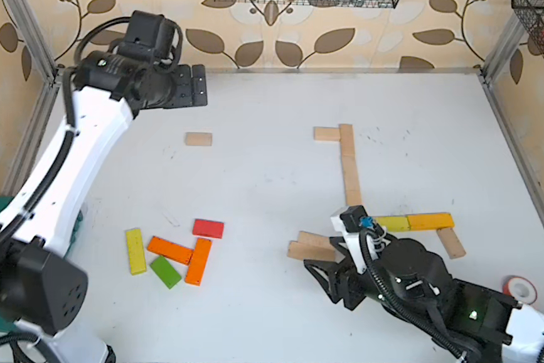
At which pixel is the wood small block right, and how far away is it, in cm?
(322, 134), 108.9 cm
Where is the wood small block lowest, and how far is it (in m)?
(449, 238), 0.925 m
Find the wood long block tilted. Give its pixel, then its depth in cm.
(347, 147), 107.2 cm
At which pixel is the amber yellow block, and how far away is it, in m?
(422, 221), 0.937 m
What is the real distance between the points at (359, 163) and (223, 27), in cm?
46.8
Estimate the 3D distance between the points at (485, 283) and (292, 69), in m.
0.674
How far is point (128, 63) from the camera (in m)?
0.544
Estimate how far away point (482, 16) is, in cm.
112.1
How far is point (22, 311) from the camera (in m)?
0.473
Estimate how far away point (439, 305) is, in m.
0.576
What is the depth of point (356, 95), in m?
1.211
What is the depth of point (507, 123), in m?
1.173
